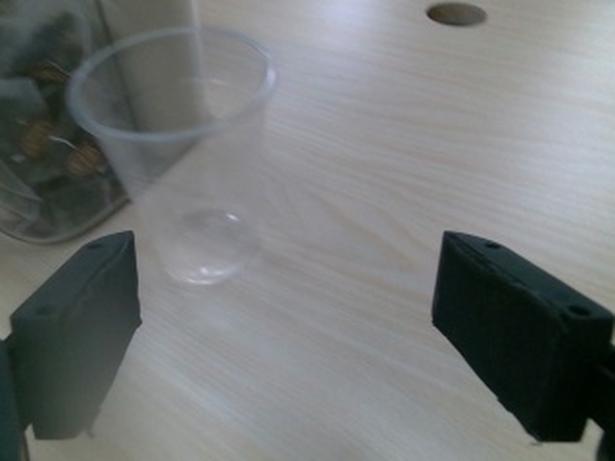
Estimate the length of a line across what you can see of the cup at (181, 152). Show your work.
Physical span ~ 5.7 cm
Opposite edges: (125, 187), (268, 100)
Apparent span = sqrt((268 - 125)**2 + (187 - 100)**2) = 167 px
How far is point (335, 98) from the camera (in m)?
0.287
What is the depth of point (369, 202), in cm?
22.6
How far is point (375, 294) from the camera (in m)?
0.190
